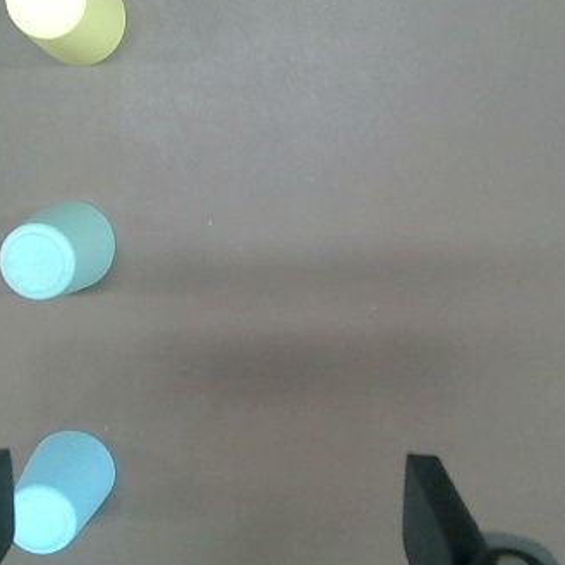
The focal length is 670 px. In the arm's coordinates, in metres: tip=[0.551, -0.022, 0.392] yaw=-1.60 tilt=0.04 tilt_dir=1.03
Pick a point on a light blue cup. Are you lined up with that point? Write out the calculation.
Light blue cup: pixel (59, 251)
Spot straight below the gripper: (259, 253)
Gap right in the picture ~ -0.142 m
Gap up in the picture ~ 0.014 m
Picture right, in the arm's axes = (cos(yaw), sin(yaw)) = (cos(-1.60), sin(-1.60)) = (-0.029, -1.000)
Picture up, in the arm's axes = (-sin(yaw), cos(yaw)) = (1.000, -0.029)
Move = gap right * picture right + gap up * picture up = -0.142 * (-0.029, -1.000) + 0.014 * (1.000, -0.029) = (0.018, 0.142) m
Target = tip + move = (0.551, -0.022) + (0.018, 0.142) = (0.569, 0.120) m
Distance to move = sqrt(0.018**2 + 0.142**2) = 0.143 m
Lined up (within 0.02 m)? 0.143 >= 0.02, so no
